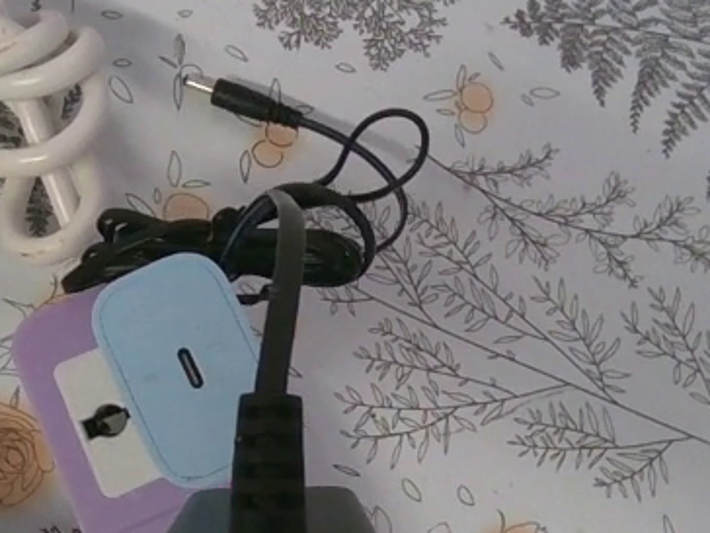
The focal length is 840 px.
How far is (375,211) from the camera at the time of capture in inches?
9.74

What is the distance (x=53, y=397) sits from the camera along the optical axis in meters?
0.187

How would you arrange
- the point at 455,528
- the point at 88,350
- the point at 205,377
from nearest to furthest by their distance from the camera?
1. the point at 205,377
2. the point at 88,350
3. the point at 455,528

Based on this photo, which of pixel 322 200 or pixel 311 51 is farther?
pixel 311 51

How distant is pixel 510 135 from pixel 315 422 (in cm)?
10.6

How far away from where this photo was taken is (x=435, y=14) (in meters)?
0.267

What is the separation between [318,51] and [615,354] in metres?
0.125

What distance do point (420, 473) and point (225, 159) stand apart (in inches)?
4.13

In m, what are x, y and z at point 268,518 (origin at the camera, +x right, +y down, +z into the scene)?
(-0.009, 0.025, 0.080)

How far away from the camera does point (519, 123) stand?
26.5 cm

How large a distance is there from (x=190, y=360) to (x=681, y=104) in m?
0.194

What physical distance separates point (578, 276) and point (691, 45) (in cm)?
8.8

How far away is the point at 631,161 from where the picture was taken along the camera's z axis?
0.269m

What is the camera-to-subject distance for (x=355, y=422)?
232 millimetres

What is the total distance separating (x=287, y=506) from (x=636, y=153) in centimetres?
21.8

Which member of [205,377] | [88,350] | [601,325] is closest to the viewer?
[205,377]

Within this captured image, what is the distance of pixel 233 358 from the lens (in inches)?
6.08

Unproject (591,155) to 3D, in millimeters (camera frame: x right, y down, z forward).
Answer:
(71, -33, 267)

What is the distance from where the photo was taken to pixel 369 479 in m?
0.229

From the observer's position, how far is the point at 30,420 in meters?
0.213

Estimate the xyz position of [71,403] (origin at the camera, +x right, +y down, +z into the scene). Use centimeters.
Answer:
(-6.6, 3.2, 18.8)

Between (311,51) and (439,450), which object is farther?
(311,51)

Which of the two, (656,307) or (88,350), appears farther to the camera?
(656,307)
